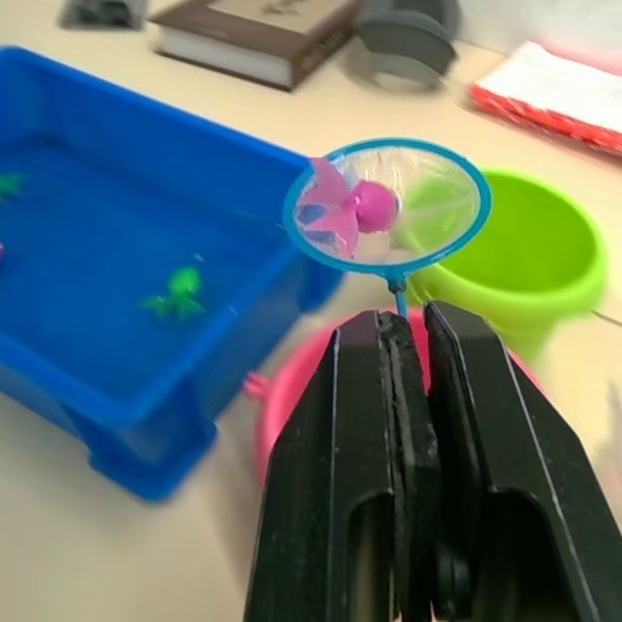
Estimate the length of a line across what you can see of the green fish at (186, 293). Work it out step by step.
True size ≈ 3.2 cm
Edge pixels: (163, 317), (201, 280)
Size in pixels = √((201 - 163)² + (317 - 280)²) = 53 px
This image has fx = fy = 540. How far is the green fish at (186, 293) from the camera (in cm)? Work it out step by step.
Distance = focal length · true size / size in pixels = 540 · 3.2 / 53 = 32.6 cm
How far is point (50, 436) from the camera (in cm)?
26.1
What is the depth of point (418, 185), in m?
0.196
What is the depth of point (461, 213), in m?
0.180
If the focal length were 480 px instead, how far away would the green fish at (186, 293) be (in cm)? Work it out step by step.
Distance = focal length · true size / size in pixels = 480 · 3.2 / 53 = 29.0 cm
